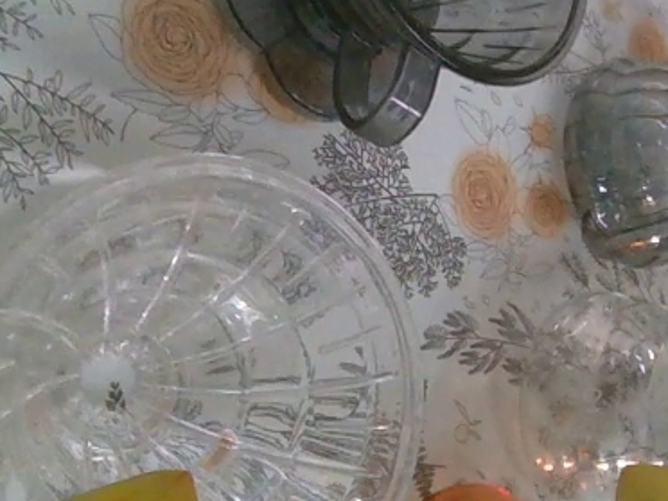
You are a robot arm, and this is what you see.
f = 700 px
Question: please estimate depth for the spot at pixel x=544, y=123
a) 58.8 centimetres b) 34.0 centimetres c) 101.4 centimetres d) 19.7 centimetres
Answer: b

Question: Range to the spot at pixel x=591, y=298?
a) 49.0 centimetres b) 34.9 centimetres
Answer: b

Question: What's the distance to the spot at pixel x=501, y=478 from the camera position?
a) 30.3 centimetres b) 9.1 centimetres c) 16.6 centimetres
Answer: a

